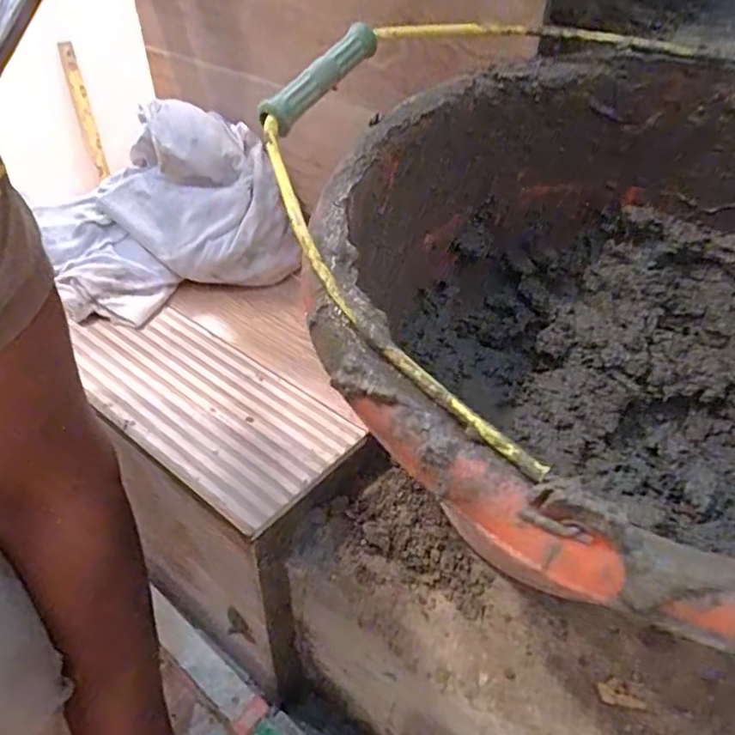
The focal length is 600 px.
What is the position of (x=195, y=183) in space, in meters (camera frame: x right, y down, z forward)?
(-0.140, -0.150, 0.491)

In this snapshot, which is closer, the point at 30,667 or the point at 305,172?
the point at 30,667

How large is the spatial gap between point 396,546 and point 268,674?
7.16 inches

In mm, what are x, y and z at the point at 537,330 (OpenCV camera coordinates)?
(104, -23, 368)

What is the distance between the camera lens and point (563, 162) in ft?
1.169

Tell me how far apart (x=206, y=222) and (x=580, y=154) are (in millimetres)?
288

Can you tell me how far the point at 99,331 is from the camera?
44.6 cm

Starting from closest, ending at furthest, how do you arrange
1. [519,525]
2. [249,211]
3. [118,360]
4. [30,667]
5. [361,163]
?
[519,525]
[361,163]
[30,667]
[118,360]
[249,211]

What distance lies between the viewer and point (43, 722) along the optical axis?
11.84 inches

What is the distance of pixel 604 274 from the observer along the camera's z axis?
36.3cm

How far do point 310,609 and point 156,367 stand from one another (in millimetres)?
196

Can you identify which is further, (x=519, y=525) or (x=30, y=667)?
(x=30, y=667)

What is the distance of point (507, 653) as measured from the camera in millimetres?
317

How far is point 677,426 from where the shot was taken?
0.347 meters

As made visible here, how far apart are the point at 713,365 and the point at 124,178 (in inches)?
18.10

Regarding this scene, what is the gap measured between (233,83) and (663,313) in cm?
40.4

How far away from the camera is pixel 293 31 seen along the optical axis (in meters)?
0.455

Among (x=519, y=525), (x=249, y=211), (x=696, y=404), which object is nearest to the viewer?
(x=519, y=525)

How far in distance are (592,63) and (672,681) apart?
32.7cm

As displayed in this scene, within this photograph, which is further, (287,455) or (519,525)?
(287,455)

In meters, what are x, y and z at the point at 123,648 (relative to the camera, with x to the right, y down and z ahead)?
(-0.152, 0.174, 0.373)

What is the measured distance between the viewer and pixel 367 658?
36.3 centimetres

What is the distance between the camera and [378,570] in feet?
1.135
